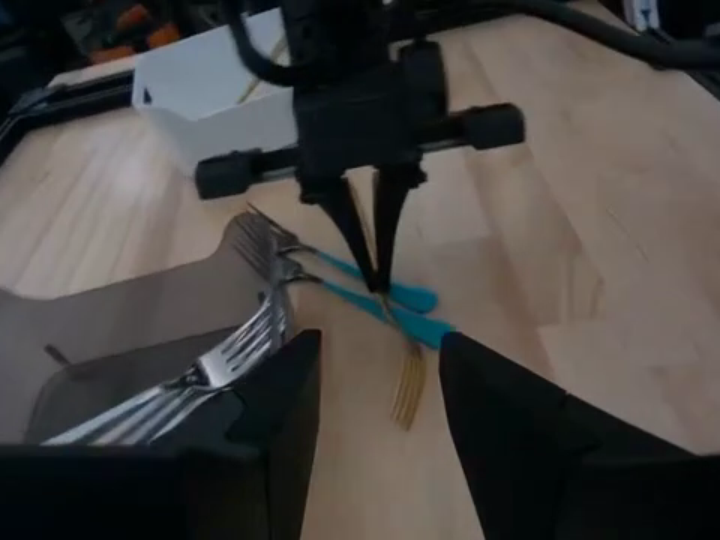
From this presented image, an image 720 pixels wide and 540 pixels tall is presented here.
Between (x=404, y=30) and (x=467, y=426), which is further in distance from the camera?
(x=404, y=30)

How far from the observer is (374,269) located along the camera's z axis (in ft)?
0.99

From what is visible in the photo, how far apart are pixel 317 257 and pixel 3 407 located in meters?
0.21

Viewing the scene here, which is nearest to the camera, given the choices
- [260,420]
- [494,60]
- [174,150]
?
[260,420]

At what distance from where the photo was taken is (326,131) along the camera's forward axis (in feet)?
0.66

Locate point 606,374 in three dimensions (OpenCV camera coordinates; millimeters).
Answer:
(125, 53, 248)

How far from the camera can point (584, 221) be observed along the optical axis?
32.5 cm

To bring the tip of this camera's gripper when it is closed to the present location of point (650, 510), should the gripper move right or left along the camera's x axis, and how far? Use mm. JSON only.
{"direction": "right", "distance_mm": 21}

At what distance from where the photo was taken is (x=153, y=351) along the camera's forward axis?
31.5 centimetres

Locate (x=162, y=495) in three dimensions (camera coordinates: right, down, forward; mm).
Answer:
(-14, 16, 34)

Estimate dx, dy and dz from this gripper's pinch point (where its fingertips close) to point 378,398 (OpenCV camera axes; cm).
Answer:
(0.3, 4.9, 15.3)

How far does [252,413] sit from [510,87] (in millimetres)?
463

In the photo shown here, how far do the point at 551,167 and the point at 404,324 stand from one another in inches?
7.01

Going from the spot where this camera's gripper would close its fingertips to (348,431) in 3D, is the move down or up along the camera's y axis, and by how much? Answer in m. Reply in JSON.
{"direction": "down", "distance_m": 0.064}

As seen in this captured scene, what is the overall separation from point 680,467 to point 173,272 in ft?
1.20

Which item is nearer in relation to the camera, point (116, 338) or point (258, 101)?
point (116, 338)

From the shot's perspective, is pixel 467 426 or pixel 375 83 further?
pixel 375 83

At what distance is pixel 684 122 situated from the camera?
37.6 cm

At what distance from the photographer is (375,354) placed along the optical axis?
28.2cm

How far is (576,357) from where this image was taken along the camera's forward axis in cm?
25.7

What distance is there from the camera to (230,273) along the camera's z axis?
0.35 m

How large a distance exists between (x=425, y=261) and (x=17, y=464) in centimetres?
30.2

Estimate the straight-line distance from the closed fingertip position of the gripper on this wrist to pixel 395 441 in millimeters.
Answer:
150

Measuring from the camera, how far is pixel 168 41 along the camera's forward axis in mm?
2399

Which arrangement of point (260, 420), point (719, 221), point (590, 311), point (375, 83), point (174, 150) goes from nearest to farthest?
point (260, 420), point (375, 83), point (590, 311), point (719, 221), point (174, 150)

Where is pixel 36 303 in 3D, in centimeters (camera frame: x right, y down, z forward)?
(-19.8, 2.1, 28.8)

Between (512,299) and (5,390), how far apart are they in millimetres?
308
